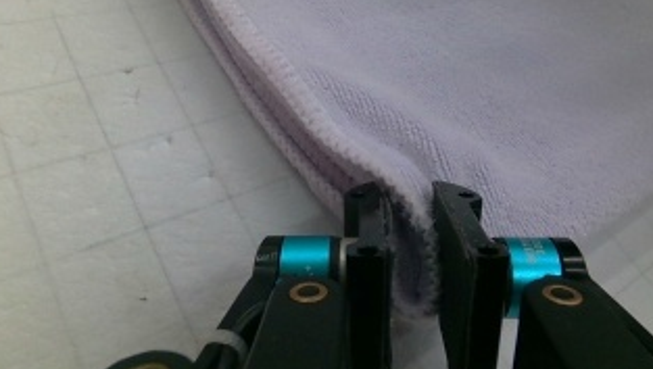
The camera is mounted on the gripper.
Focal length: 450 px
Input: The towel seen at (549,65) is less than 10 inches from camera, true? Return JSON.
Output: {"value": true}
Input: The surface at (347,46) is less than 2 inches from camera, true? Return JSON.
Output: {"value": false}
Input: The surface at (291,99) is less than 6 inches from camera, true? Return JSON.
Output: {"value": true}
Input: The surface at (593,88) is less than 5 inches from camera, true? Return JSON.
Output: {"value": false}
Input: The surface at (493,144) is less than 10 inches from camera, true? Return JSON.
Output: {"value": true}
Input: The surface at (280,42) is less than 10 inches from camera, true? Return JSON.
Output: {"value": true}
